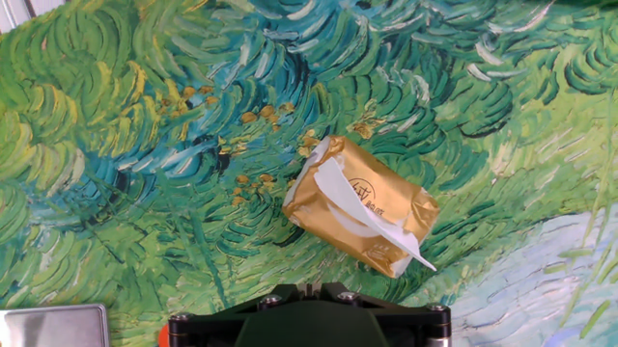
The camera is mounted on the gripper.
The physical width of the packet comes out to 3.5 inches.
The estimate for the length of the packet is 5.2 inches.
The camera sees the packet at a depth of 13.9 inches.
